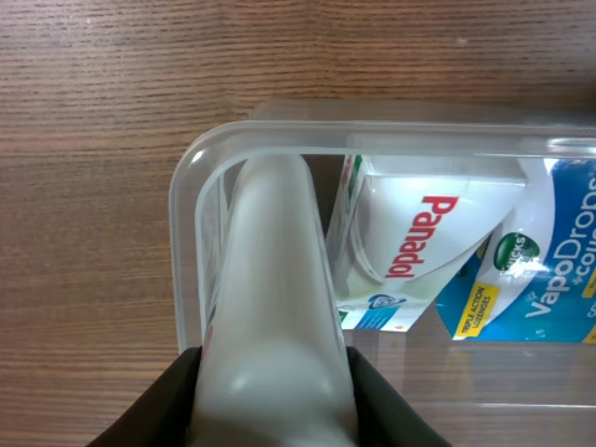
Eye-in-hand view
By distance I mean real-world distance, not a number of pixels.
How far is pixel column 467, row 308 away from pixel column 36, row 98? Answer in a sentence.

Measured in 3D, the distance from pixel column 467, row 308 to pixel column 36, row 98 is 22.5 cm.

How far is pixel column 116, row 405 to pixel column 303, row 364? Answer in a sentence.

The actual distance between pixel column 116, row 405 and pixel column 303, row 364 is close to 25.6 cm.

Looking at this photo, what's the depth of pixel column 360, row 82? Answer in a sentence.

In this image, the depth of pixel column 360, row 82 is roughly 18.1 cm.

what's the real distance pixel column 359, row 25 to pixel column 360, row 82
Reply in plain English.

Straight-line distance, pixel column 359, row 25 to pixel column 360, row 82: 2.3 cm.

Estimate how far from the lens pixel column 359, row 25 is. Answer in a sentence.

Pixel column 359, row 25 sits 17.0 cm from the camera.

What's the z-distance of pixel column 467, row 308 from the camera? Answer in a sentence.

Measured from the camera, pixel column 467, row 308 is 19.9 cm away.

